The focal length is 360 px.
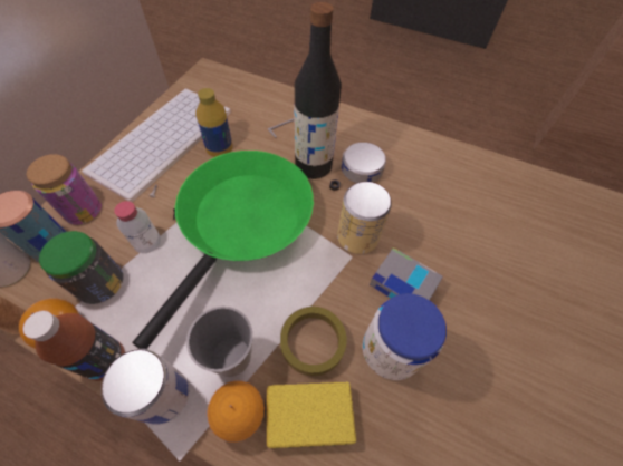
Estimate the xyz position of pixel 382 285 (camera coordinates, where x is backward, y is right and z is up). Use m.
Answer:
(-0.579, 0.112, -0.084)

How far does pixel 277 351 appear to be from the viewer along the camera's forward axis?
0.541 meters

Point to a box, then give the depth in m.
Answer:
(404, 277), 0.584 m

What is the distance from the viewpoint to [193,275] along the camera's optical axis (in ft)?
1.786

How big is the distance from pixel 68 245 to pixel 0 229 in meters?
0.106

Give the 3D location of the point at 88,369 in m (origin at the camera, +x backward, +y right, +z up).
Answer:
(-0.461, -0.288, -0.177)

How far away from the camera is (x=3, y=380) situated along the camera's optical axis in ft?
3.733

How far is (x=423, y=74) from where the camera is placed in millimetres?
2065

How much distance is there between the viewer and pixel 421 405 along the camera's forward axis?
509 millimetres

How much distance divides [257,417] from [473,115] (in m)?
1.887

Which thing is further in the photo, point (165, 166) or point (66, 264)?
point (165, 166)

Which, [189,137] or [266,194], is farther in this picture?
[189,137]

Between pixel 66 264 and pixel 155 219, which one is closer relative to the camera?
pixel 66 264

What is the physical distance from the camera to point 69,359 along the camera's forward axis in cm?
42.0

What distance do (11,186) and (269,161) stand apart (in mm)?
576

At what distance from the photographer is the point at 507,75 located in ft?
6.820

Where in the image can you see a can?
(363,163)

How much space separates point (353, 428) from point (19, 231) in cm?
54.7

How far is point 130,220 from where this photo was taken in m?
0.554

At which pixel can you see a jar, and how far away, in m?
(64, 188), 0.573 m

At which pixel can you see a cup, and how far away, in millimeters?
(221, 341), 541 millimeters
